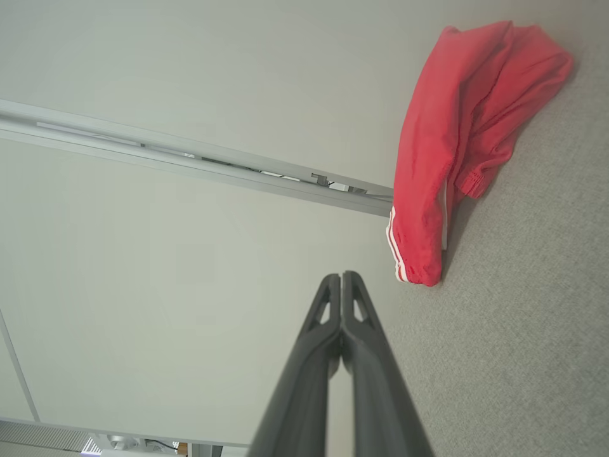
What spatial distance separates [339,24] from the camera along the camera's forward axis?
1.973 ft

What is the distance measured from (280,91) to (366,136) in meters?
0.196

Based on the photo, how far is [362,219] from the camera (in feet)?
2.374

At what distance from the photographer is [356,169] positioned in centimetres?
69.2

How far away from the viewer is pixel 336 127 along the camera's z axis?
66.6 centimetres

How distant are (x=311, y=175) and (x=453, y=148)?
0.471 meters

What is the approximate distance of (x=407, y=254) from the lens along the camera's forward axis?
1.012 feet

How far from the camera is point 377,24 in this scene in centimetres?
59.3

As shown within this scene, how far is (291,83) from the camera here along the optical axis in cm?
64.5

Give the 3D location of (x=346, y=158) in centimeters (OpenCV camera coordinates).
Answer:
(9.3, -15.2, 68.5)

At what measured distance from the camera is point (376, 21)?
592mm

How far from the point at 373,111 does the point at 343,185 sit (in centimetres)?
16.2

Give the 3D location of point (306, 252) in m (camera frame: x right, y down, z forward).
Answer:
(0.007, 0.058, 0.755)

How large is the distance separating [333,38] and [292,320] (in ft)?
2.100

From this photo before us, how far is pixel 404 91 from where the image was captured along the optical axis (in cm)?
62.6

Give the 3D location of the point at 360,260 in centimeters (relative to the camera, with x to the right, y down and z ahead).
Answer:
(13.7, 7.8, 75.4)
